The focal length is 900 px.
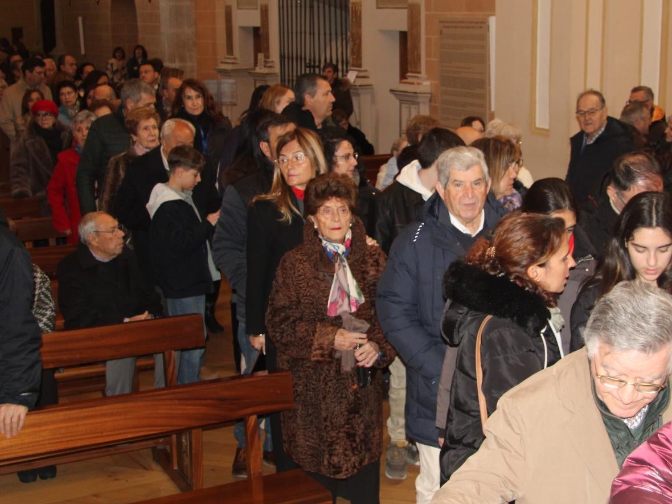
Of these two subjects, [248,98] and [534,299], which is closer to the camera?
[534,299]

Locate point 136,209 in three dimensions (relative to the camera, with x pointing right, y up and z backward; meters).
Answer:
(-1.21, 0.26, -5.68)

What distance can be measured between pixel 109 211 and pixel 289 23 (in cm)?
880

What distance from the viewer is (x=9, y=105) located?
9.95 metres

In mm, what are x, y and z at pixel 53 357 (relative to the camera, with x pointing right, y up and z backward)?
(-1318, -496, -4392)

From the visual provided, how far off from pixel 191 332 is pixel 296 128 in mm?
1177

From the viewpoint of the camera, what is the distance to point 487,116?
30.6 feet

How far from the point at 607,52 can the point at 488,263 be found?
237 inches

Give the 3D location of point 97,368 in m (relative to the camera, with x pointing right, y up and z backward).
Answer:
(-1.42, -0.69, -5.58)

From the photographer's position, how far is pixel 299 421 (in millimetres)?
3785

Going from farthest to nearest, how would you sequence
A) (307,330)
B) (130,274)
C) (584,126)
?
1. (584,126)
2. (130,274)
3. (307,330)

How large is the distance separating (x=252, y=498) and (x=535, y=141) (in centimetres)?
592

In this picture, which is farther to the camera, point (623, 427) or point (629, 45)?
point (629, 45)

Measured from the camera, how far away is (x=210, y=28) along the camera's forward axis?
18078mm

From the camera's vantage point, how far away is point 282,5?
14333 mm

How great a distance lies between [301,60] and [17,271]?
10967 mm

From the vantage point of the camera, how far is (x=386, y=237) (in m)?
4.77

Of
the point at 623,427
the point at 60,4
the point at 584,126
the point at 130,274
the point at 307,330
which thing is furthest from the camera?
the point at 60,4

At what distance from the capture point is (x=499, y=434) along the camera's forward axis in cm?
213

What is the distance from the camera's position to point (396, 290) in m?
3.42

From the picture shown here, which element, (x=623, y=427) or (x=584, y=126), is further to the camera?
(x=584, y=126)

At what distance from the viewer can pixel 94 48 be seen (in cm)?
2339

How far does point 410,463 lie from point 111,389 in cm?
168
